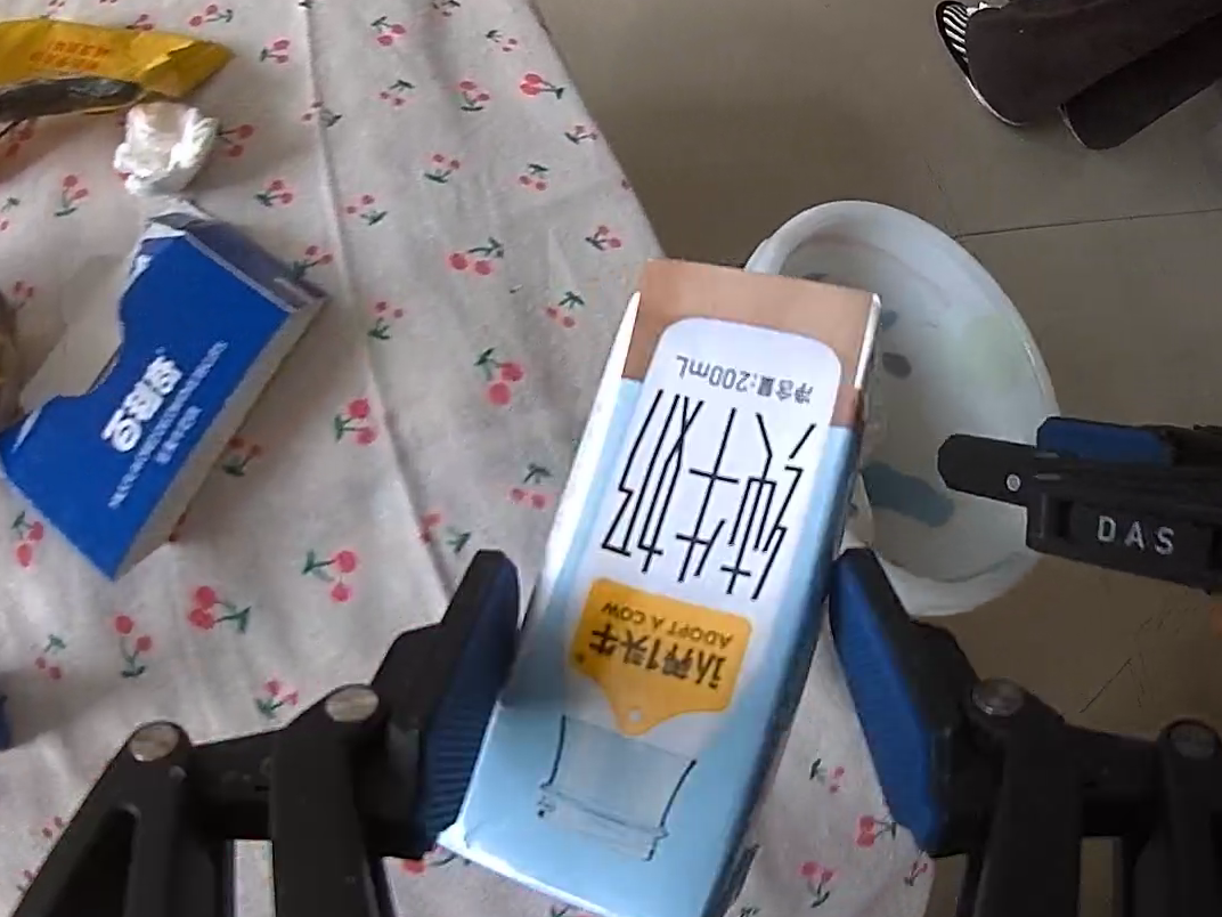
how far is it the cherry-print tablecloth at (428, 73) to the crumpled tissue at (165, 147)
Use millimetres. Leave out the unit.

102

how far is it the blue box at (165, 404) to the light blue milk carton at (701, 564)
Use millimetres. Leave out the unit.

142

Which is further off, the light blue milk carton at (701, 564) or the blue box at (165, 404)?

blue box

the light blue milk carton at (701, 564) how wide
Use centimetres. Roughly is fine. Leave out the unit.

4

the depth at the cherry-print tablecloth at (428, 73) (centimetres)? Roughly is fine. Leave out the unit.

23

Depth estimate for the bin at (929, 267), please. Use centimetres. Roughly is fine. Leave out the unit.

34

